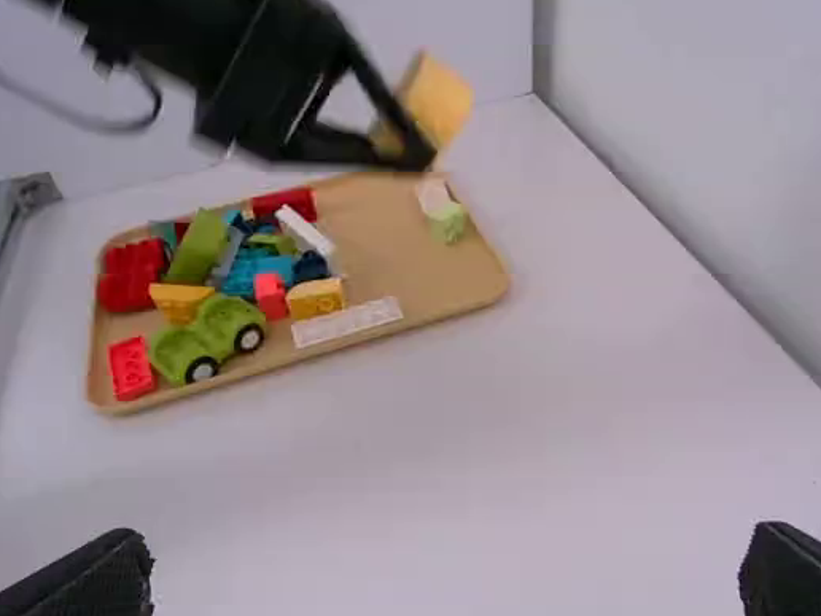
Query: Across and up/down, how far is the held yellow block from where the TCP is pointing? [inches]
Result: Left: 0.2 inches; up: 1.7 inches
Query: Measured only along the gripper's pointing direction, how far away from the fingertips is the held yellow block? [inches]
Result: Around 9.5 inches
